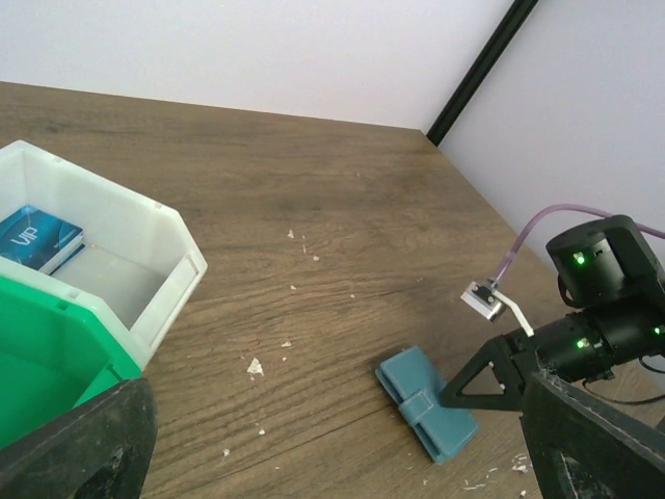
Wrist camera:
**Question:** Let me know the depth of point 563,74. [inches]
**Answer:** 29.7 in

**Question:** What's the distance to point 230,203 from the camera position (inches)?
**Answer:** 20.2 in

**Question:** Is point 513,434 at a shallower depth than point 250,149?
**Answer:** yep

**Question:** Tell me the distance from the viewpoint to the holder near 426,403. [inches]
**Answer:** 15.6 in

**Question:** How much greater is the camera distance to point 287,224 than to the tray near 156,224 (inches)?
**Answer:** 6.9 in

**Question:** Check whether the distance from the camera to point 256,58 exceeds 20 in.
**Answer:** yep

**Question:** depth of point 642,199
[inches]
**Answer:** 26.5 in

**Question:** Estimate the true distance between the holder near 426,403 and point 513,434. [inches]
**Answer:** 5.2 in

